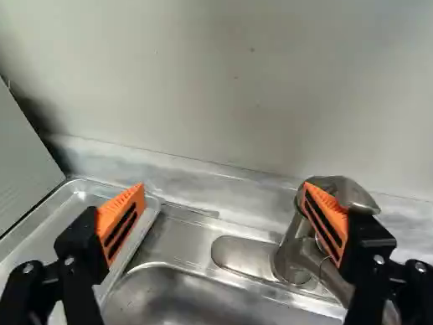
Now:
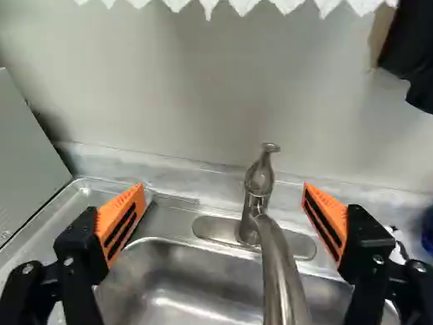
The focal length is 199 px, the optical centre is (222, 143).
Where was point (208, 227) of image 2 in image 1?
[233, 252]
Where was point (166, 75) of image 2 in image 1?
[184, 45]
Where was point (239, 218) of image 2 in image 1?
[276, 242]
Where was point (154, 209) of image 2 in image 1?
[162, 222]
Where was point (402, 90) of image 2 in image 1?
out of view
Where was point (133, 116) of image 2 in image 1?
[139, 104]
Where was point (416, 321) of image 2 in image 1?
on the gripper
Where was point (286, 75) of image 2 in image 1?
[366, 41]
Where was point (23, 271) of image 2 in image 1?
on the gripper
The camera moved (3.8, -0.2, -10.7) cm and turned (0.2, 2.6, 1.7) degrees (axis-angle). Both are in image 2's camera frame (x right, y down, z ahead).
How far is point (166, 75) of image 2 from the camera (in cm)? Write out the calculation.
Same point in image 1: (184, 45)
Lens distortion: small
Without the rotation = (184, 45) rotated by (-0.2, -2.6, -1.7) degrees = (172, 46)
Shift in y = 46 - 75 = -29 px
Pixels from centre = 46 - 143 = -97 px
Depth = (focal length × move down - pixels from centre × move ahead) / shift = (199 × (-0.2) - (-97) × (-10.7)) / (-29) = (-39.8 - 1037.9) / (-29) = -1077.7 / (-29) = 37.2 cm
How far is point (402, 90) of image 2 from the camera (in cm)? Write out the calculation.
Same point in image 1: out of view, so can't triangulate
Depth ≈ 29.9 cm
